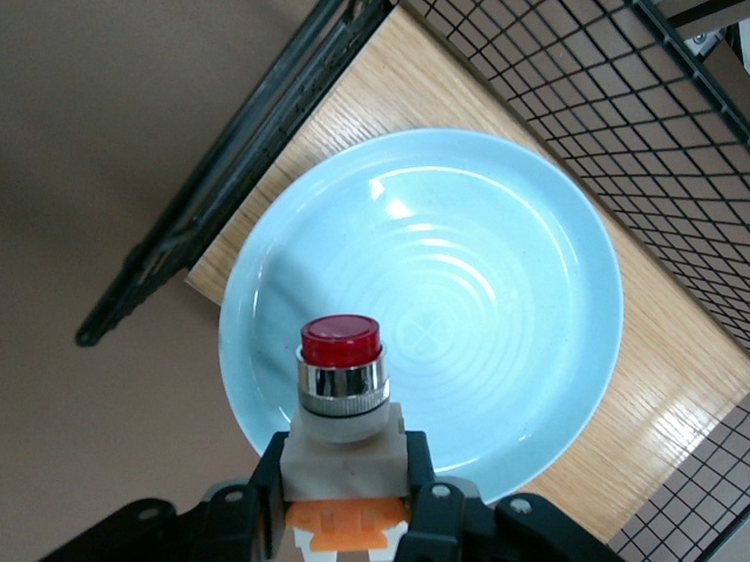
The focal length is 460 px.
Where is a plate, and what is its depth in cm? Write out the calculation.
Position in the image: (449, 234)
Endpoints: (236, 264), (617, 346)
Size in pixels = √((617 − 236)² + (346 − 264)²) = 390 px
Actual size ≈ 17.9 cm
Depth = focal length × actual size ÷ size in pixels = 460 × 17.9 ÷ 390 = 21.1 cm
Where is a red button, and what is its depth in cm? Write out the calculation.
Position in the image: (340, 340)
Endpoints: (302, 341), (379, 341)
Size in pixels = 379 − 302 = 77 px
Actual size ≈ 2.1 cm
Depth = focal length × actual size ÷ size in pixels = 460 × 2.1 ÷ 77 = 12.5 cm
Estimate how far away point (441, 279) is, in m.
0.214
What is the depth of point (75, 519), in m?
0.396
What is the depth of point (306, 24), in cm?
10.5
